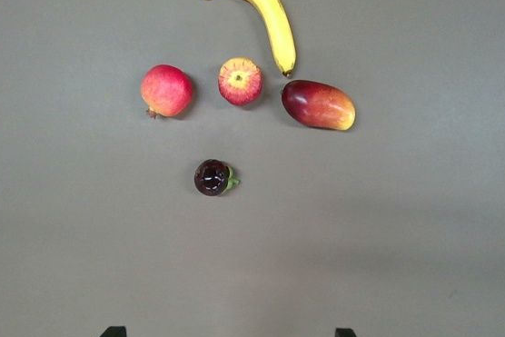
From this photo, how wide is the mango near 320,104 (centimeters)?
6.6 cm
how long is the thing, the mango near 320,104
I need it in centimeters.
11.8 cm
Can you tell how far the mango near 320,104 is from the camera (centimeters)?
54.3 cm
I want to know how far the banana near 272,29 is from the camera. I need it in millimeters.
546 mm
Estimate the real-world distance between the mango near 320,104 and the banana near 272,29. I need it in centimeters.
14.0 cm
